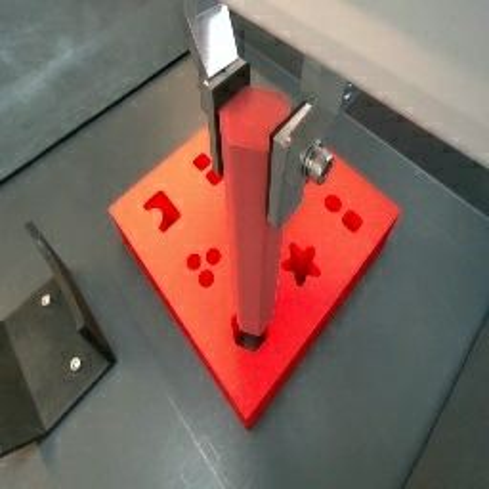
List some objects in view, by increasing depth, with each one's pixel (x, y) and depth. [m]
1. black metal bracket: [54, 350]; 0.314 m
2. red board with holes: [172, 220]; 0.356 m

